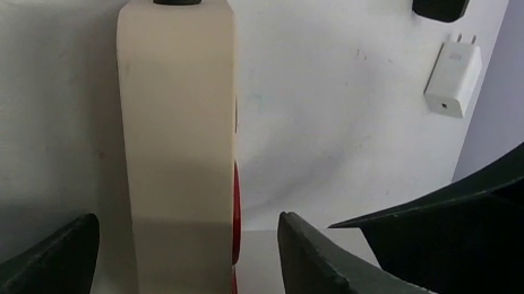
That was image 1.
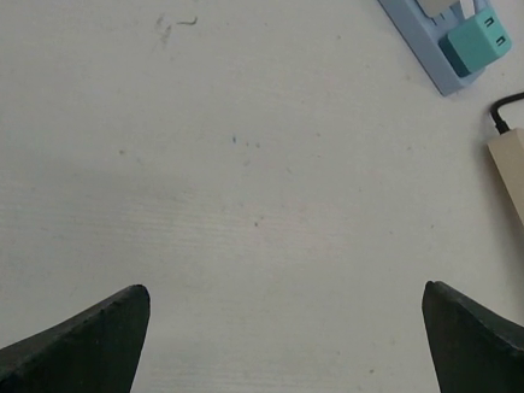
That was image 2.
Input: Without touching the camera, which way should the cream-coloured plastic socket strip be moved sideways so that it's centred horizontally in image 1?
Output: right
